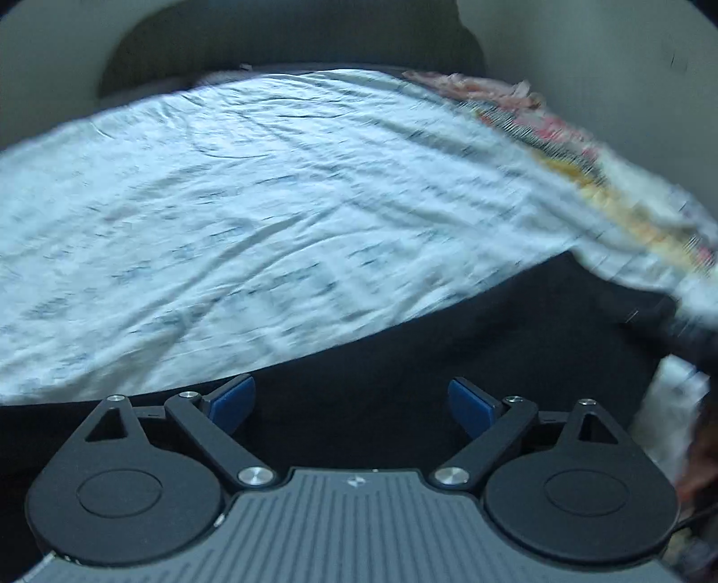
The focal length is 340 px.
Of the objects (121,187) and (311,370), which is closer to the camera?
(311,370)

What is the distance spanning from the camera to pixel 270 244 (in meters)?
0.233

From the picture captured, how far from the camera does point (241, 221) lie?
0.815 ft

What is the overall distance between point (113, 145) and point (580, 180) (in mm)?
789

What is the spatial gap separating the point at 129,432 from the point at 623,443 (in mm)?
129

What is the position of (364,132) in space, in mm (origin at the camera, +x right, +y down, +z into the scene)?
(12, -232, 418)

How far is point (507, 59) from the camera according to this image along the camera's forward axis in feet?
4.992

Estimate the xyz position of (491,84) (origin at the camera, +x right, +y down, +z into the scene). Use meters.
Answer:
(0.564, -0.902, 1.092)

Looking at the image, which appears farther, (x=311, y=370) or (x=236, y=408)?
(x=311, y=370)

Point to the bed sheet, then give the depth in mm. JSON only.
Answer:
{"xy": [224, 202], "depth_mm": 265}

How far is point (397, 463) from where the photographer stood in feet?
0.459

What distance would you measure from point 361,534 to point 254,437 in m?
0.106

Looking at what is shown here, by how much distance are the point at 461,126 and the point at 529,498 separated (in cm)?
55.4

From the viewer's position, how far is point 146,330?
0.168 meters

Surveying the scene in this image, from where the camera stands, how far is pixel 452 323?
20.3 centimetres

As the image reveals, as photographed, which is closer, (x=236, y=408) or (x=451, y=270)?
(x=236, y=408)

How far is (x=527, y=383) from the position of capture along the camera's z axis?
0.177 m

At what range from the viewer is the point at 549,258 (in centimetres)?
26.7
